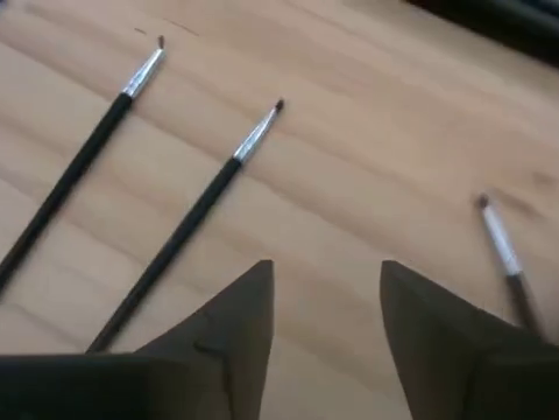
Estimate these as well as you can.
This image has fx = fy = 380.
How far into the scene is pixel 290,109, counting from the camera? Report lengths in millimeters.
Approximately 179 mm
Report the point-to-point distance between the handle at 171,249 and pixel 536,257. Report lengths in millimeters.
Approximately 153 mm
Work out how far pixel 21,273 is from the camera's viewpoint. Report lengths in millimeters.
Approximately 154 mm
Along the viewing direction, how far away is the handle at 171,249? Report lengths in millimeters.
Approximately 156 mm
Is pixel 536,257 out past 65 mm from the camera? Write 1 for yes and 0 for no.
1
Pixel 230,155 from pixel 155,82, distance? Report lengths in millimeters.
Approximately 54 mm
